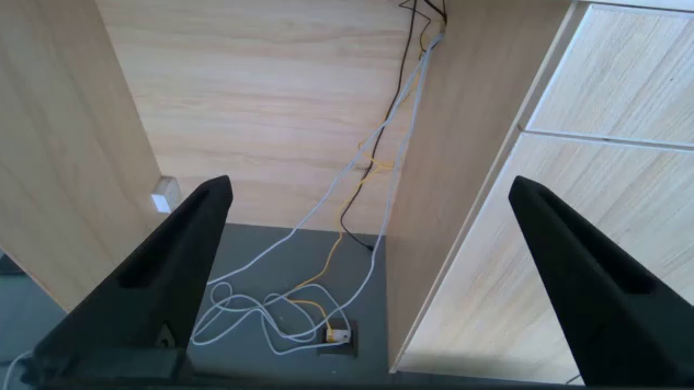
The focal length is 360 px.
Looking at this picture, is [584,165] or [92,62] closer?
[584,165]

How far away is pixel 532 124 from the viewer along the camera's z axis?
375 millimetres

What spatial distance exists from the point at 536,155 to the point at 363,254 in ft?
2.76

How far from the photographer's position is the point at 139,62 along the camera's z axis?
87.8cm

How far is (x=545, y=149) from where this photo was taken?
0.39 m

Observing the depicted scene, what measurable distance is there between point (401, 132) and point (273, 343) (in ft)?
2.17

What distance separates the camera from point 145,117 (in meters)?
0.98

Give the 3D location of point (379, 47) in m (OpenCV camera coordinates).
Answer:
(0.073, -0.319, 0.814)

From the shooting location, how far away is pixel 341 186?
3.629ft

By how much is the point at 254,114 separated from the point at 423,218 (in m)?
0.51

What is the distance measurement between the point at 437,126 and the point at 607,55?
1.290ft

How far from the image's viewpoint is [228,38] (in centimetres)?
82.5

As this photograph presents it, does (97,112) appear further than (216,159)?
No

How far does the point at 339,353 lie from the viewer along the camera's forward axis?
1.00m

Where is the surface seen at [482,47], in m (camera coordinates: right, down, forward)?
(0.191, -0.206, 0.524)

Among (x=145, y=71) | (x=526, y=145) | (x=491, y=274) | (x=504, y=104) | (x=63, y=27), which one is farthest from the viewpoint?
(x=145, y=71)

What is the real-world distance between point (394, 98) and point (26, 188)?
29.60 inches

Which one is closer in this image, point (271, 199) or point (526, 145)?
point (526, 145)

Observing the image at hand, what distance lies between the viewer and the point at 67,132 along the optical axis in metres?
0.74

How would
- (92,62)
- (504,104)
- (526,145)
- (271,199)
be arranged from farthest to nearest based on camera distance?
(271,199) → (92,62) → (504,104) → (526,145)

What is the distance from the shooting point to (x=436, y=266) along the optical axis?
64.1 cm

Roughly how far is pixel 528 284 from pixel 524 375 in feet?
1.41

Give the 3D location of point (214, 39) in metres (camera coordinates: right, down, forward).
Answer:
(-0.291, -0.341, 0.827)
